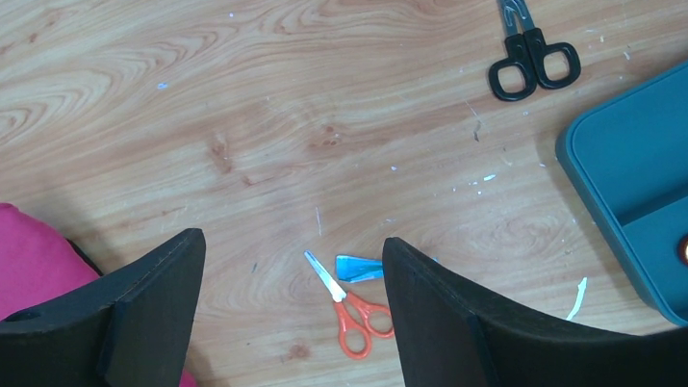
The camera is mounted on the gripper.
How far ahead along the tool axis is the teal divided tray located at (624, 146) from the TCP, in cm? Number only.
13.7
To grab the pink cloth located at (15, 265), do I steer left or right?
left
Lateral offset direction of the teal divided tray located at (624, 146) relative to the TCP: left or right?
right
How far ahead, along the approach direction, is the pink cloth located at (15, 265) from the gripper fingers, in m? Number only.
0.069
